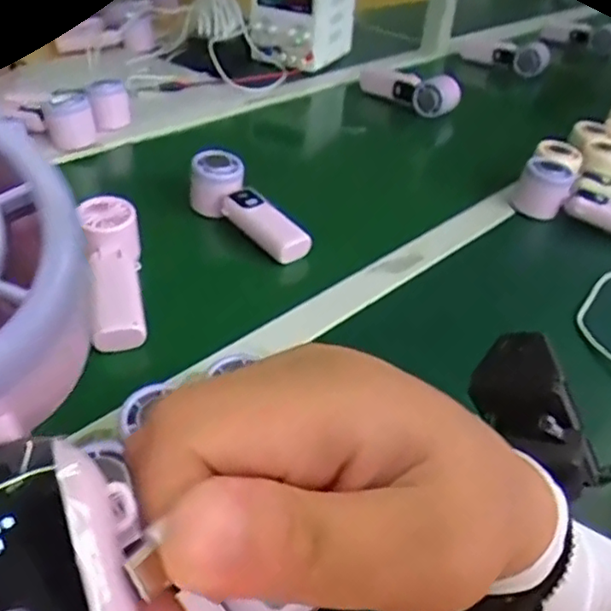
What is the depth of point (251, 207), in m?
0.659
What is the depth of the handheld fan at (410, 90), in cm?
110.4
